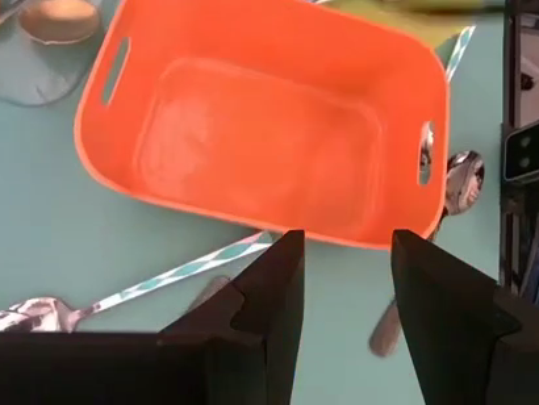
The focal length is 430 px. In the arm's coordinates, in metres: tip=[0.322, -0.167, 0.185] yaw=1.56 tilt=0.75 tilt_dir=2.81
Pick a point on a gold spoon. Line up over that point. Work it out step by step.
Gold spoon: pixel (59, 21)
Where the gripper would land: (241, 299)
Gap right in the image ~ -0.139 m
Gap up in the image ~ 0.182 m
Image right, in the arm's axes = (cos(yaw), sin(yaw)) = (cos(1.56), sin(1.56)) = (0.011, 1.000)
Image up, in the arm's axes = (-sin(yaw), cos(yaw)) = (-1.000, 0.011)
Move = gap right * image right + gap up * image up = -0.139 * (0.011, 1.000) + 0.182 * (-1.000, 0.011) = (-0.184, -0.137) m
Goal = tip + move = (0.322, -0.167) + (-0.184, -0.137) = (0.138, -0.304) m
Distance to move = sqrt((-0.184)**2 + (-0.137)**2) = 0.229 m
Lined up already (within 0.02 m)? 0.229 >= 0.02, so no
